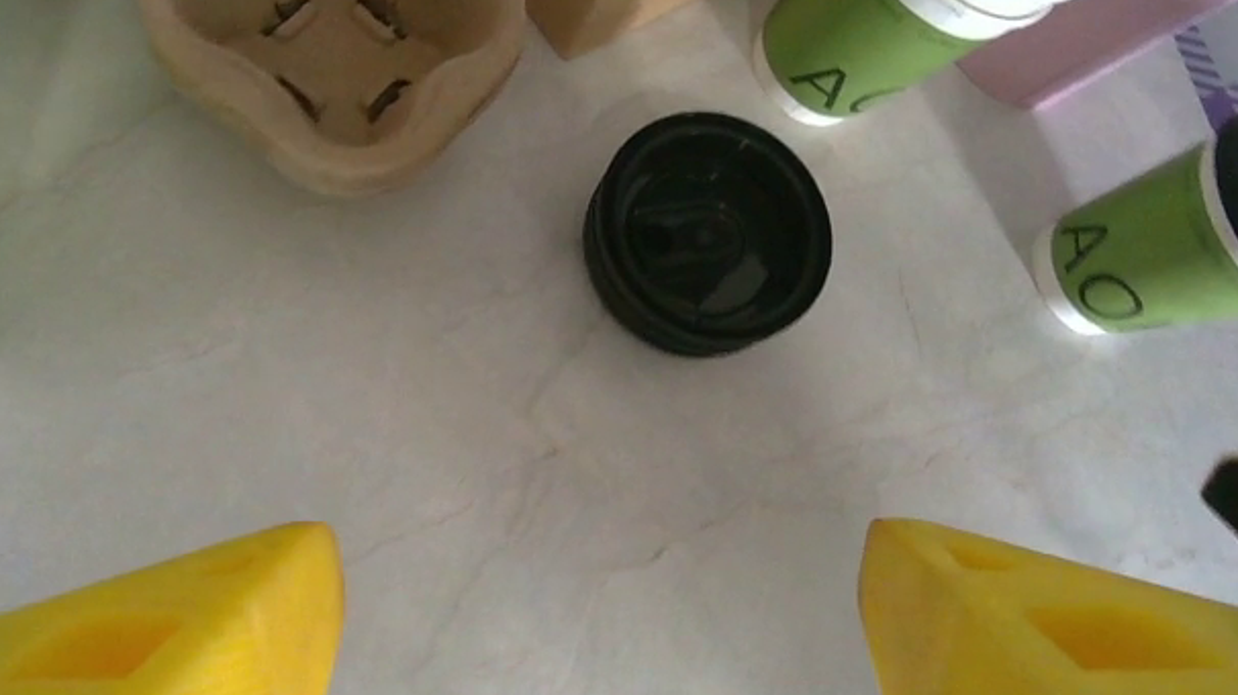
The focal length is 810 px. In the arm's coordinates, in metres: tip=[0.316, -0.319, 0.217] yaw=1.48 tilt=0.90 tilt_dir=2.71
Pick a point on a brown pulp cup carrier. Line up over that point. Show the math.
Brown pulp cup carrier: pixel (321, 23)
Spot straight below the gripper: (364, 576)
Offset right in the image: about -0.037 m
Offset up in the image: about 0.185 m
Image right, in the arm's axes = (cos(yaw), sin(yaw)) = (cos(1.48), sin(1.48)) = (0.091, 0.996)
Image up, in the arm's axes = (-sin(yaw), cos(yaw)) = (-0.996, 0.091)
Move = offset right * image right + offset up * image up = -0.037 * (0.091, 0.996) + 0.185 * (-0.996, 0.091) = (-0.188, -0.020) m
Goal = tip + move = (0.316, -0.319) + (-0.188, -0.020) = (0.128, -0.339) m
Distance to move = sqrt((-0.188)^2 + (-0.020)^2) = 0.189 m
Lined up before moving (within 0.02 m)? 0.189 >= 0.02, so no
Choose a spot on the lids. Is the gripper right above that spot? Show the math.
Lids: pixel (707, 232)
Spot straight below the gripper: (364, 576)
Offset right in the image: about 0.112 m
Offset up in the image: about 0.124 m
Image right, in the arm's axes = (cos(yaw), sin(yaw)) = (cos(1.48), sin(1.48)) = (0.091, 0.996)
Image up, in the arm's axes = (-sin(yaw), cos(yaw)) = (-0.996, 0.091)
Move = offset right * image right + offset up * image up = 0.112 * (0.091, 0.996) + 0.124 * (-0.996, 0.091) = (-0.113, 0.123) m
Goal = tip + move = (0.316, -0.319) + (-0.113, 0.123) = (0.203, -0.196) m
Distance to move = sqrt((-0.113)^2 + 0.123^2) = 0.167 m
Lined up (within 0.02 m)? 0.167 >= 0.02, so no
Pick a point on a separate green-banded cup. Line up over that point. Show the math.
Separate green-banded cup: pixel (1147, 246)
Spot straight below the gripper: (364, 576)
Offset right in the image: about 0.312 m
Offset up in the image: about 0.132 m
Image right, in the arm's axes = (cos(yaw), sin(yaw)) = (cos(1.48), sin(1.48)) = (0.091, 0.996)
Image up, in the arm's axes = (-sin(yaw), cos(yaw)) = (-0.996, 0.091)
Move = offset right * image right + offset up * image up = 0.312 * (0.091, 0.996) + 0.132 * (-0.996, 0.091) = (-0.103, 0.323) m
Goal = tip + move = (0.316, -0.319) + (-0.103, 0.323) = (0.213, 0.004) m
Distance to move = sqrt((-0.103)^2 + 0.323^2) = 0.339 m
Lined up before moving (within 0.02 m)? 0.339 >= 0.02, so no
